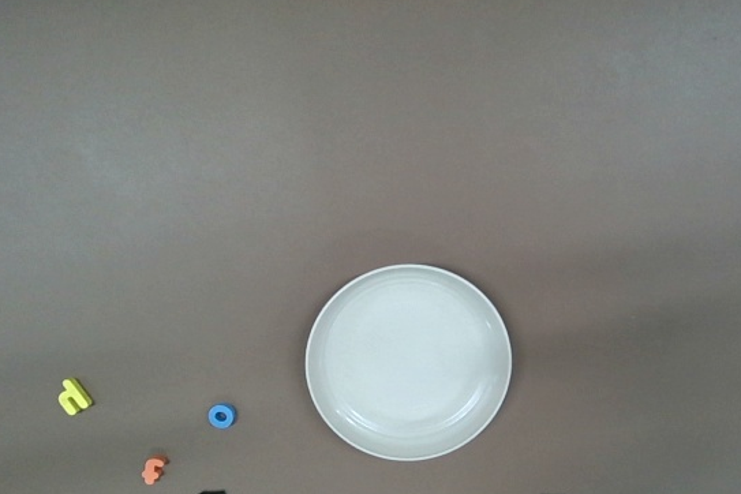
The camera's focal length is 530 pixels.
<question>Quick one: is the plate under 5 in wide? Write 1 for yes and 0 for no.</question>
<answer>0</answer>
